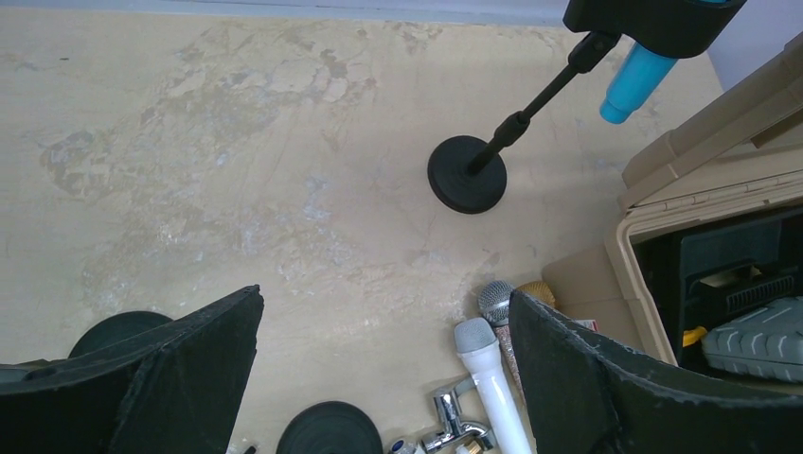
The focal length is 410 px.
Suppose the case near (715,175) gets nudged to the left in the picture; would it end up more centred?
yes

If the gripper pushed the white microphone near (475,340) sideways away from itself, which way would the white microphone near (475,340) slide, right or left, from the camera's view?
right

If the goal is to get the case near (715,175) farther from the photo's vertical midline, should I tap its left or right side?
left

